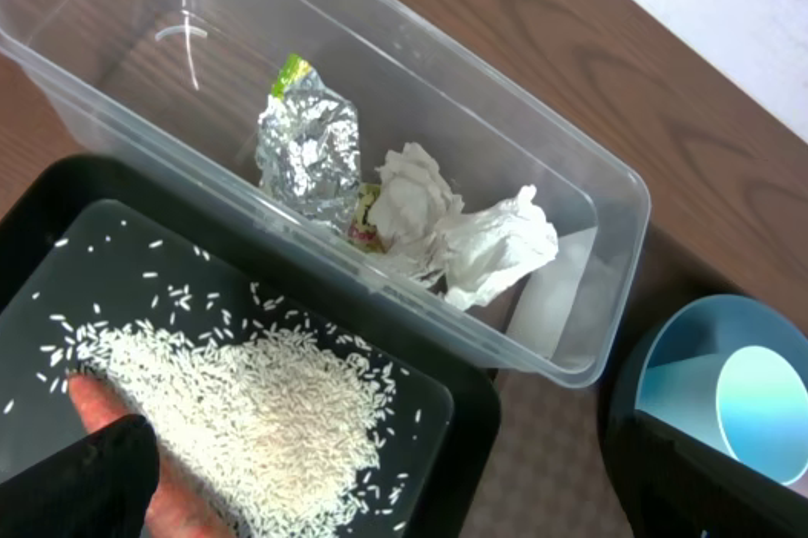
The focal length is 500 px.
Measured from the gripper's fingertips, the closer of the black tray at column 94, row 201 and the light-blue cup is the black tray.
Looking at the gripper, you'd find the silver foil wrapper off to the left in this shot.
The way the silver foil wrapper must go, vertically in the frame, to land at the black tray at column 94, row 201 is down.
